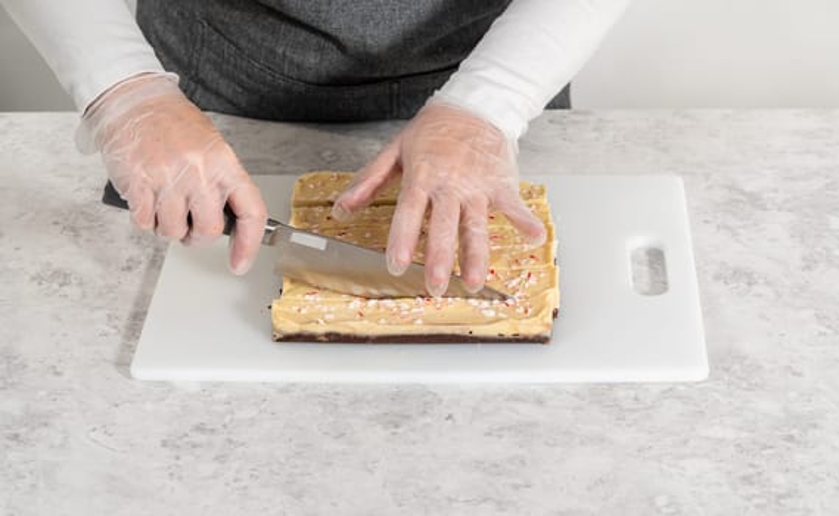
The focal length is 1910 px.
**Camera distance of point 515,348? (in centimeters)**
Roughly 141.8 centimeters.

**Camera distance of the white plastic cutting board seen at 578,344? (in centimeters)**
Roughly 141.8 centimeters.

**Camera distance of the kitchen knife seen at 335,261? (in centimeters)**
Roughly 143.2 centimeters.

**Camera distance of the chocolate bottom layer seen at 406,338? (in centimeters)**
Roughly 142.0 centimeters.

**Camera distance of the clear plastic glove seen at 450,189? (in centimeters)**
Roughly 143.4 centimeters.

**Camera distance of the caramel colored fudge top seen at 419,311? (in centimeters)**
Roughly 141.5 centimeters.

